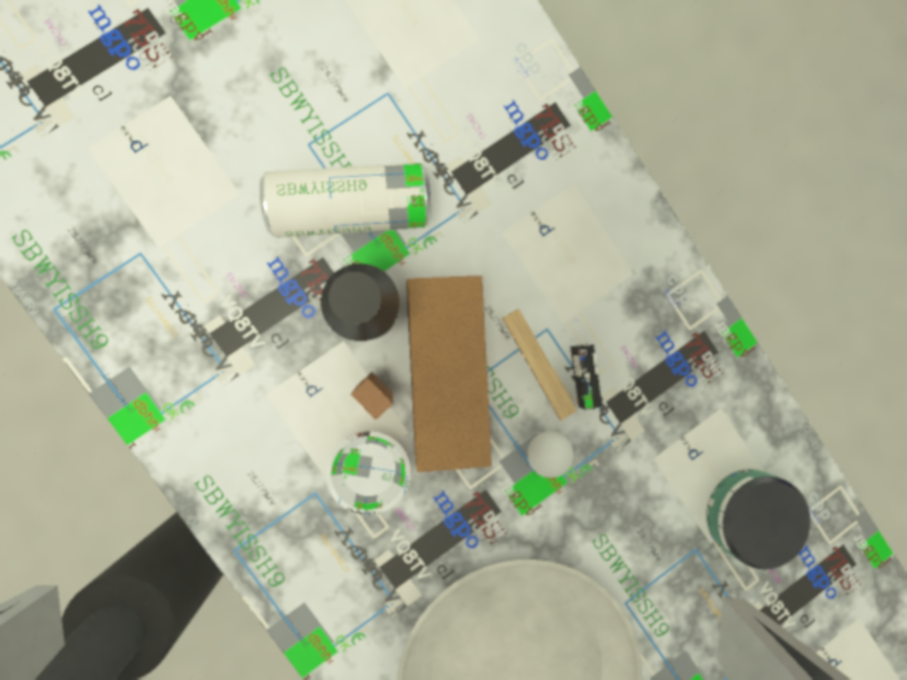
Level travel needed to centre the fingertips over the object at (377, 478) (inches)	3.1
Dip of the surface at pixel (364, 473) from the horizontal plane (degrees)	0
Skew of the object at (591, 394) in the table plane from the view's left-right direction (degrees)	82
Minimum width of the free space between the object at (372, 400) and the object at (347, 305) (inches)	1.1
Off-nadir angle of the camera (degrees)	6
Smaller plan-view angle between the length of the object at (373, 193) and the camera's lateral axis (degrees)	5
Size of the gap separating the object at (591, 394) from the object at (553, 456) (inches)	1.2
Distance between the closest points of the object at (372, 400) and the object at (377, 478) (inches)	0.7
